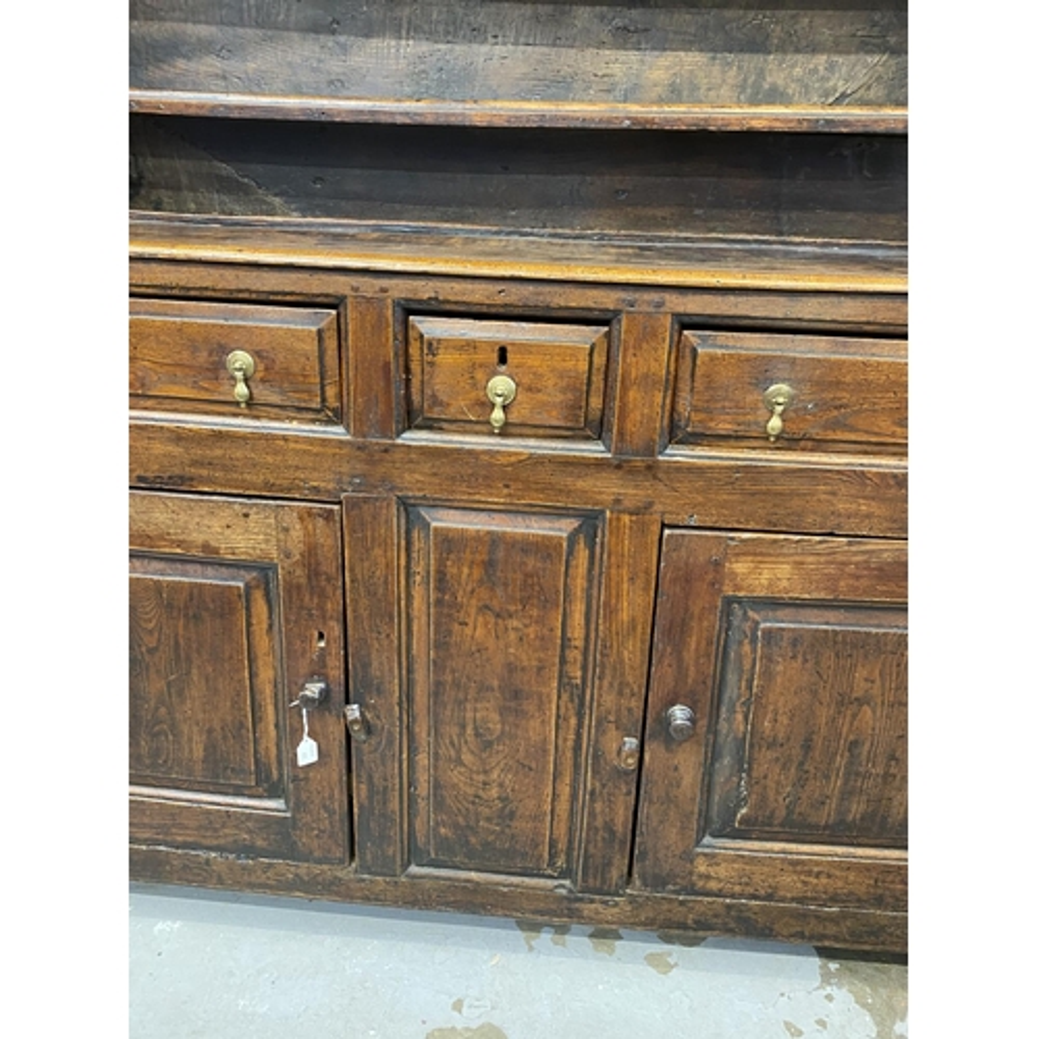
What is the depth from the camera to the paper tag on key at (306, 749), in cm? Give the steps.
Edge pixels: (306, 734), (306, 766)
True size parallel to the image plane ≈ 4.1 cm
Size in pixels = 766 - 734 = 32 px
Focal length ≈ 880 px
Depth = focal length * true size / size in pixels = 880 * 4.1 / 32 = 112.7 cm
